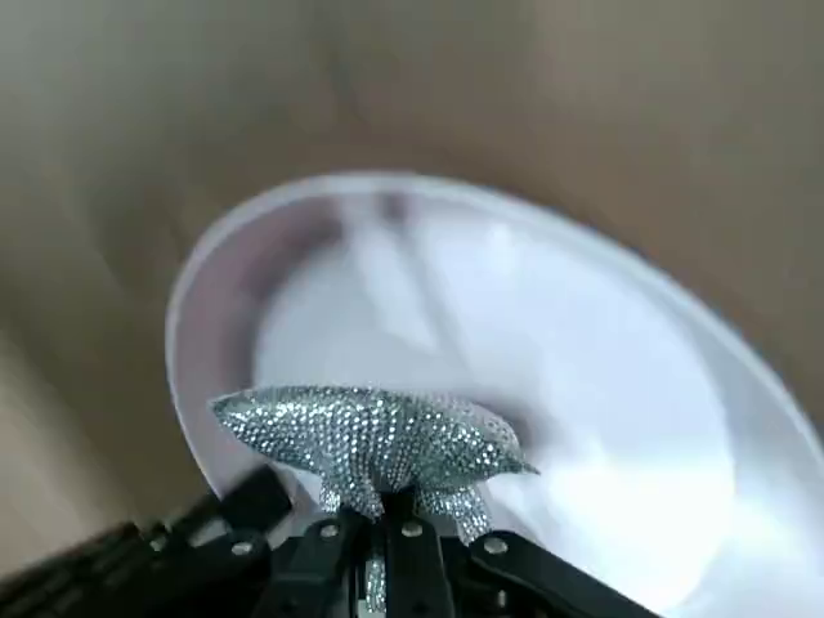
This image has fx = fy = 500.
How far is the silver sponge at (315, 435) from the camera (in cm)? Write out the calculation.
True span ≈ 7.4 cm
Opposite edges: (214, 412), (491, 477)
Span in pixels = √((491 - 214)² + (477 - 412)²) = 285 px
Depth = focal length · true span / span in pixels = 500 · 7.4 / 285 = 13.0 cm
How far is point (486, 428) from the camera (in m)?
0.125
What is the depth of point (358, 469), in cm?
12.5
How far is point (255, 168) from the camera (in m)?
0.138
